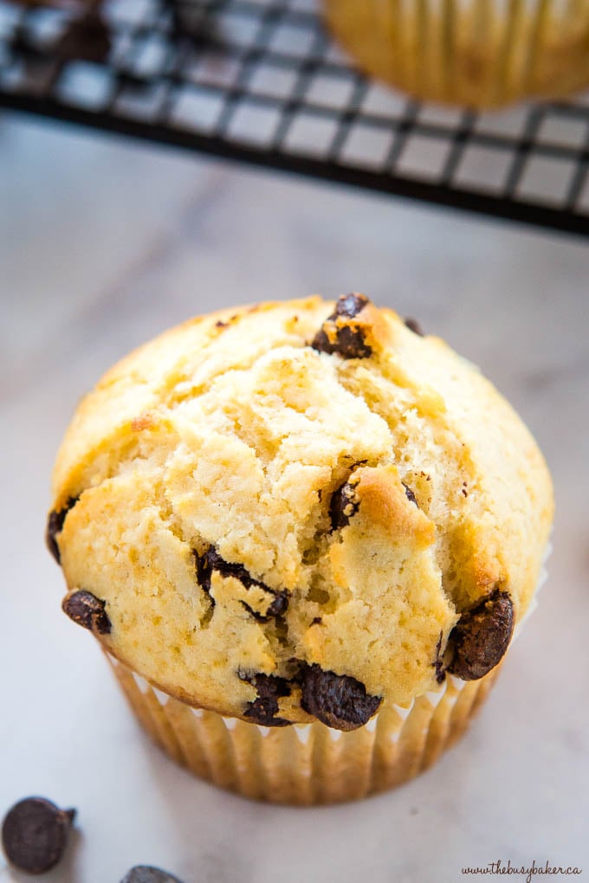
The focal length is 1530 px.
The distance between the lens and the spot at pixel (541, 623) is 0.28 metres.
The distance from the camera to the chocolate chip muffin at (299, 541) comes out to 0.22 metres.
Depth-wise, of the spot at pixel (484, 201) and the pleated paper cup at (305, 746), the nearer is the pleated paper cup at (305, 746).
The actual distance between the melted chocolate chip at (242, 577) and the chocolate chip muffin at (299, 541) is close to 0.01 metres.
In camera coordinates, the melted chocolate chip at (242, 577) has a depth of 0.22 metres.
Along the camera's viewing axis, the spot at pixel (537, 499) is 0.24 metres out.
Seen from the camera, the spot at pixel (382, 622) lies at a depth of 0.22 metres.
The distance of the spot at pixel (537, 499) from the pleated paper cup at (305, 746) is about 0.05 metres.
